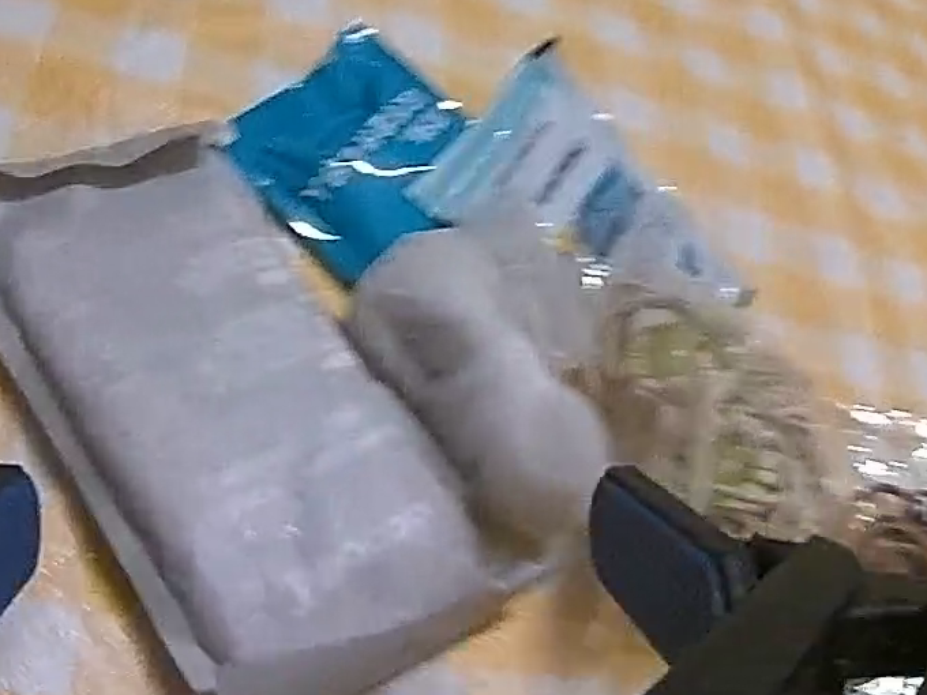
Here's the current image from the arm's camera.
Query: Quick check: width of the white fluffy plush at (436, 330)? [centimetres] Leave out the unit.
Result: 2.8
Query: Between the teal blue packet at (337, 145) and the white fluffy plush at (436, 330), which is at greater depth?
Result: teal blue packet
Query: how long is the white fluffy plush at (436, 330) actually, not in the image
[centimetres] Leave out the unit.
Result: 7.3
Query: Calculate the distance from the teal blue packet at (337, 145) to the white fluffy plush at (436, 330). [centimetres] Leave out the unit.
Result: 6.7
